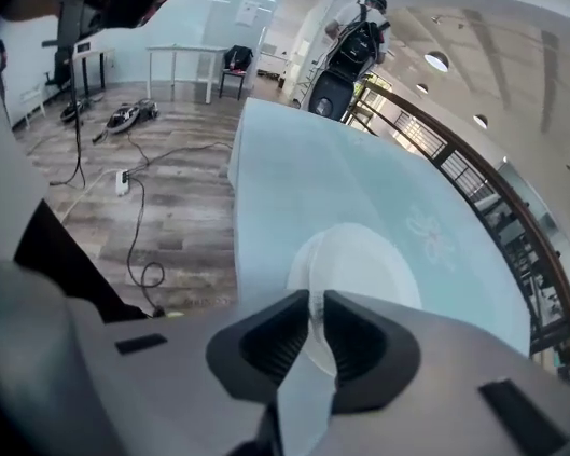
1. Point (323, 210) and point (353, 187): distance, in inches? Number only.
3.9
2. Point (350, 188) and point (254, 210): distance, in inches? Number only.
6.8
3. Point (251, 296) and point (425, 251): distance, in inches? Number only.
10.8
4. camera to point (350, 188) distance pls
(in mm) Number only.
259
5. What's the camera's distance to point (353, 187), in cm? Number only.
26.2
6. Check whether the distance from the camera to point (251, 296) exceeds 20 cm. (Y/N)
N
